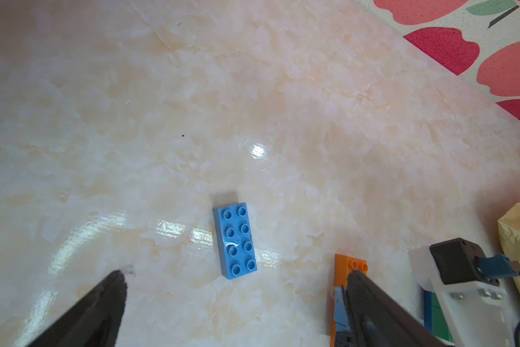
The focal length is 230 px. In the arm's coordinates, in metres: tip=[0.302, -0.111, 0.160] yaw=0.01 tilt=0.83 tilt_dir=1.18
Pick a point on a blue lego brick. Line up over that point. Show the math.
Blue lego brick: at (236, 247)
Going straight down, the gripper lands at: (179, 245)
Gap right in the image: about 0.050 m
Gap up in the image: about -0.002 m
Image right, in the arm's axes = (cos(yaw), sin(yaw)) = (cos(0.01), sin(0.01)) = (1.000, 0.010)
Image up, in the arm's axes = (-sin(yaw), cos(yaw)) = (-0.010, 1.000)
Move = gap right * image right + gap up * image up = 0.050 * (1.000, 0.010) + (-0.002) * (-0.010, 1.000) = (0.050, -0.002) m
Target = tip + move = (0.302, -0.111) + (0.050, -0.002) = (0.352, -0.113) m
Length of the move = sqrt(0.050^2 + (-0.002)^2) = 0.050 m
Lined up before the move (within 0.02 m)? 0.050 >= 0.02, so no
